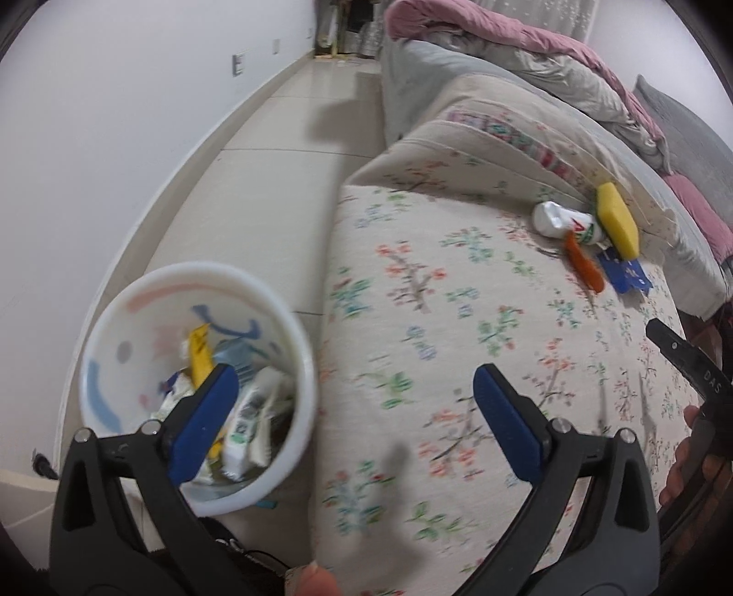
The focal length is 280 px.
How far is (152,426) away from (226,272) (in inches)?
6.07

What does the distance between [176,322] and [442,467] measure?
0.838 feet

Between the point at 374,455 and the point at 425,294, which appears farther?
the point at 425,294

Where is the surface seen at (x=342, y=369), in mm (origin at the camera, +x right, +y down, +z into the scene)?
(-7, 48, 162)

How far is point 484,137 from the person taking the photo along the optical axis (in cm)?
21.7

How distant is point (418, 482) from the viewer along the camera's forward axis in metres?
0.125

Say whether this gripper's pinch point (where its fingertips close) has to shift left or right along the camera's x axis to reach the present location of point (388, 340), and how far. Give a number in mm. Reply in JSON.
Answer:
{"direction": "right", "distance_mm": 21}

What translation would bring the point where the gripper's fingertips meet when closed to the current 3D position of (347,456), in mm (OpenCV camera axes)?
(-4, 57, 3)

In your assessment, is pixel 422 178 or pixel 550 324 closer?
pixel 550 324

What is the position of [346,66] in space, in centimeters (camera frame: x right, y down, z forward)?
(-6.7, -169.7, 166.5)

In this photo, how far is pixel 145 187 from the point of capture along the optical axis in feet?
1.614

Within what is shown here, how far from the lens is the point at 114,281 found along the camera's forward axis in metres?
0.423

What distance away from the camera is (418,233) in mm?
225

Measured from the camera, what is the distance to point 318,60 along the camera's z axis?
1734 millimetres

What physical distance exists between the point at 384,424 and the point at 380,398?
1.6cm

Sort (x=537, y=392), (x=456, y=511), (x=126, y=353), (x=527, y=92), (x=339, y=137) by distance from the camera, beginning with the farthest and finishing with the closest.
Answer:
(x=339, y=137), (x=527, y=92), (x=126, y=353), (x=537, y=392), (x=456, y=511)

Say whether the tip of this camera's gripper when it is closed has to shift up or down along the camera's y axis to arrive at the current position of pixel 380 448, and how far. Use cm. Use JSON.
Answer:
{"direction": "down", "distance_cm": 5.2}

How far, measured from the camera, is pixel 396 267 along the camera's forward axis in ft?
0.665

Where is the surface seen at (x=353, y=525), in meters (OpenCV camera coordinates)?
(-0.001, 0.126, 0.110)

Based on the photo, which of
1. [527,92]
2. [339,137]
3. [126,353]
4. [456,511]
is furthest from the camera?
[339,137]

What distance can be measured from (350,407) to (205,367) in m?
0.143

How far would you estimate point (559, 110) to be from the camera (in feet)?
0.711

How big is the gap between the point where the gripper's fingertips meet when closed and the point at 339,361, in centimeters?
3.8

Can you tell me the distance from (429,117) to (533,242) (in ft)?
0.592

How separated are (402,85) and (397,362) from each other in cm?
70.7

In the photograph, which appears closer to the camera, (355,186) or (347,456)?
(347,456)

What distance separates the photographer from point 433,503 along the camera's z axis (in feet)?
0.389
